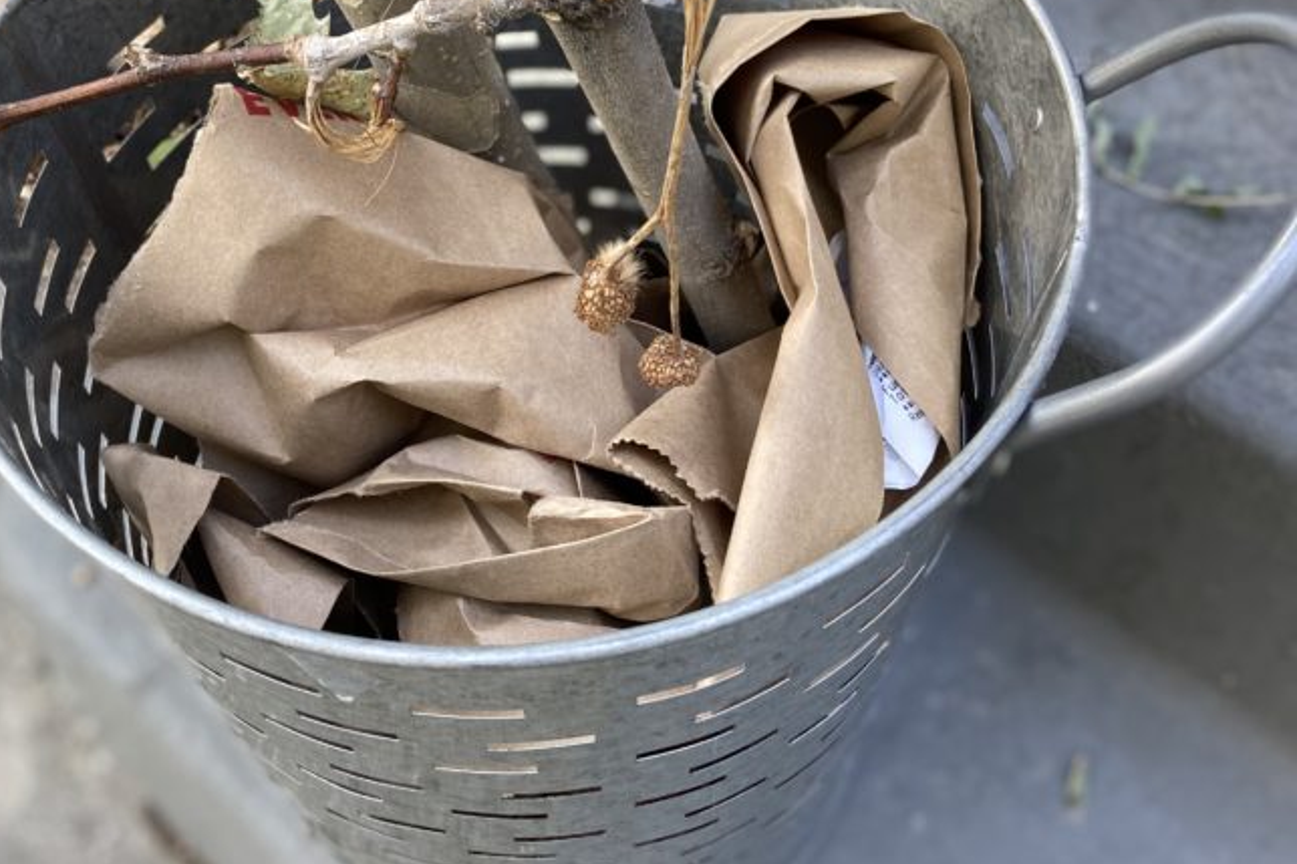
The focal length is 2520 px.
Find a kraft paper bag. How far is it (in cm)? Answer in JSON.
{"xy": [893, 236], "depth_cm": 71.9}
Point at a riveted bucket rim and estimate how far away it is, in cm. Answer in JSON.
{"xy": [613, 641], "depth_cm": 57.8}
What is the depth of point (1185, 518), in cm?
89.1
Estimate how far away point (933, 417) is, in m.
0.700
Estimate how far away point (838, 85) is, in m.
0.715
